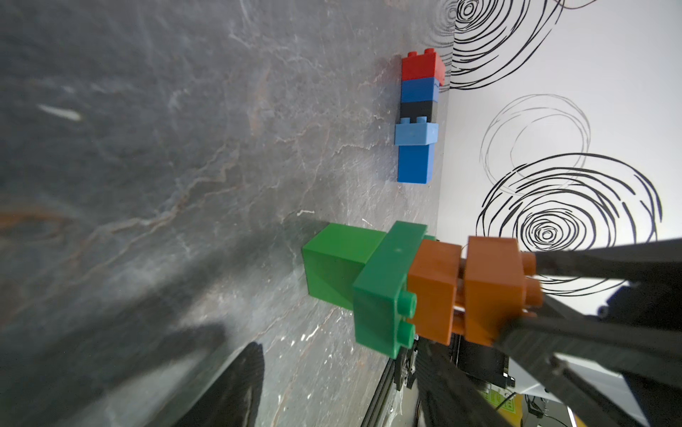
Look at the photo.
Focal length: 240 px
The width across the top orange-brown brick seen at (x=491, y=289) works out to 2.7cm.
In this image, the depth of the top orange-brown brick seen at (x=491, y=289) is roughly 8.7cm.
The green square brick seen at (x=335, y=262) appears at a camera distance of 12.4cm.
